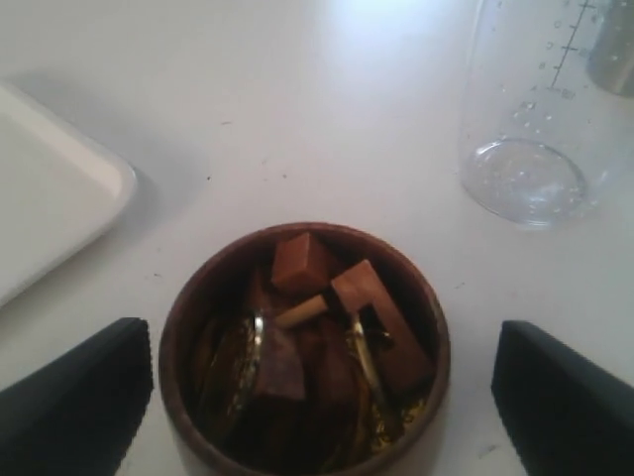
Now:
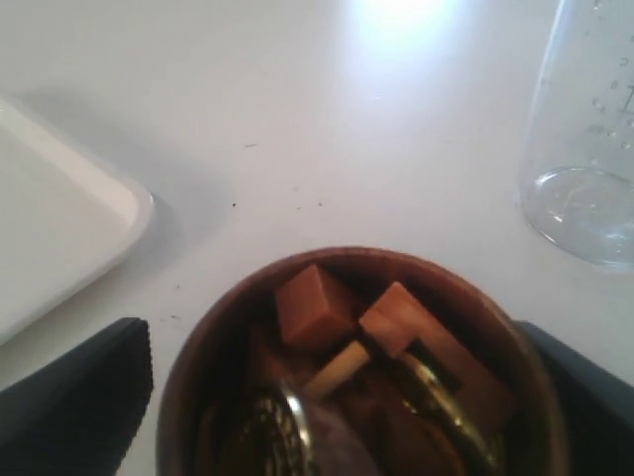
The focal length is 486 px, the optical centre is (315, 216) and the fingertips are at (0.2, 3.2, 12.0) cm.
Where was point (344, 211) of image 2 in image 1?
[307, 183]
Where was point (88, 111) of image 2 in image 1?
[76, 92]
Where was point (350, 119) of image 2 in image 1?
[319, 100]
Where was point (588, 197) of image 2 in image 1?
[517, 166]
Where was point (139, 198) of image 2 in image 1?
[122, 173]
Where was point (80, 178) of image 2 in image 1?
[70, 155]
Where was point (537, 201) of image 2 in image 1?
[472, 172]
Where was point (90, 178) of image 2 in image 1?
[79, 155]
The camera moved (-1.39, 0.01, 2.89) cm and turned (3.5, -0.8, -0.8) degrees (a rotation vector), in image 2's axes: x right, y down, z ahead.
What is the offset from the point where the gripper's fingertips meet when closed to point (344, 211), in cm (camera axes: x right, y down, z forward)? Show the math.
Same point in image 1: (307, 183)
Lens distortion: small
Without the rotation = (307, 183) rotated by (-3.5, 0.8, 0.8) degrees = (314, 213)
Parallax in x = 314 - 344 = -30 px
Pixels from centre = 314 - 315 = -1 px
Depth = (focal length · move right - pixels from centre · move ahead) / parallax = (486 · (-1.39) - (-1) · 2.89) / (-30) = (-675.54 - (-2.89)) / (-30) = -672.65 / (-30) = 22.4 cm
Right of the camera = (x - centre x) · depth / focal length = (344 - 315) · 22.4 / 486 = 1.3 cm
Down from the camera = (y - centre y) · depth / focal length = (211 - 216) · 22.4 / 486 = -0.2 cm
Offset = (right, down, depth) - fingertips = (1.3, -0.2, 22.4) - (0.2, 3.2, 12.0) = (1.1, -3.4, 10.4) cm
Would the fingertips close on that exact spot? no
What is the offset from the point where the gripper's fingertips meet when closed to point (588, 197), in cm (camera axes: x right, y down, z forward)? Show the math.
Same point in image 1: (517, 166)
Lens distortion: small
Without the rotation = (517, 166) rotated by (-3.5, 0.8, 0.8) degrees = (525, 199)
Parallax in x = 525 - 588 = -63 px
Pixels from centre = 525 - 315 = 210 px
Depth = (focal length · move right - pixels from centre · move ahead) / parallax = (486 · (-1.39) - 210 · 2.89) / (-63) = (-675.54 - 606.9) / (-63) = -1282.44 / (-63) = 20.4 cm
Right of the camera = (x - centre x) · depth / focal length = (588 - 315) · 20.4 / 486 = 11.5 cm
Down from the camera = (y - centre y) · depth / focal length = (197 - 216) · 20.4 / 486 = -0.8 cm
Offset = (right, down, depth) - fingertips = (11.5, -0.8, 20.4) - (0.2, 3.2, 12.0) = (11.3, -4.0, 8.4) cm
Would the fingertips close on that exact spot? no
